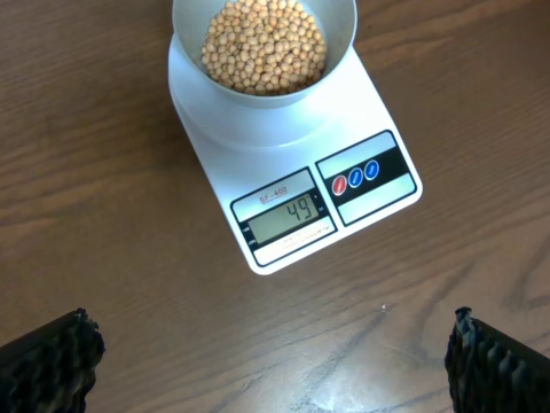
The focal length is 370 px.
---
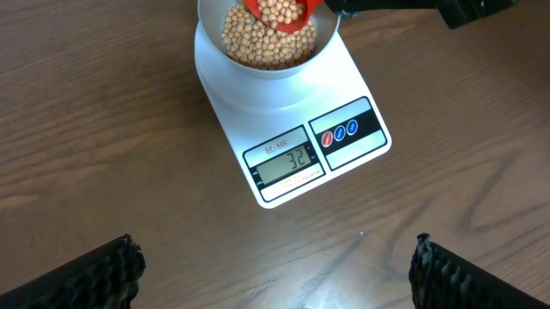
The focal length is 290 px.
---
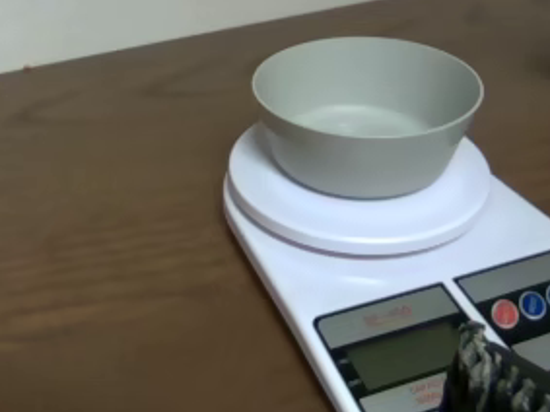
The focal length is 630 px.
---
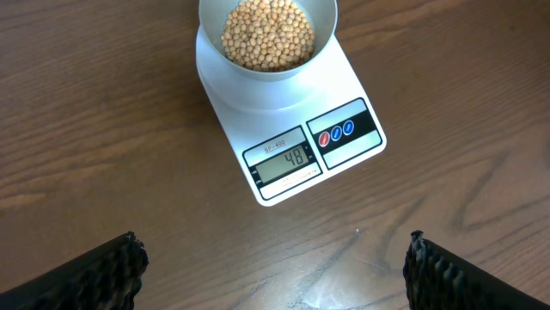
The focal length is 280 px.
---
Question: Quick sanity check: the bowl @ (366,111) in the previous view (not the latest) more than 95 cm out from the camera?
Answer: nope

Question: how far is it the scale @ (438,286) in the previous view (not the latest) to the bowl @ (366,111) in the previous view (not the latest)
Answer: 13.0 cm

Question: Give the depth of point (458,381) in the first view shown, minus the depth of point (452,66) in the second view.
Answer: -23.5 cm

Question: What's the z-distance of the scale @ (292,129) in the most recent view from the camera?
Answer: 28.9 cm

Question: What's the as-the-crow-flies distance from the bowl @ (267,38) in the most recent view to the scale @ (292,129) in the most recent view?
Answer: 9.0 cm

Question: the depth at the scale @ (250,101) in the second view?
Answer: 27.6 cm

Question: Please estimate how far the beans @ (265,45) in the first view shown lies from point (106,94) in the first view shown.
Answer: 14.5 cm

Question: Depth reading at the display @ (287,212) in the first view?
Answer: 28.6 cm

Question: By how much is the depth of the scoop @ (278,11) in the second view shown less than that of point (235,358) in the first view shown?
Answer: 4.2 cm

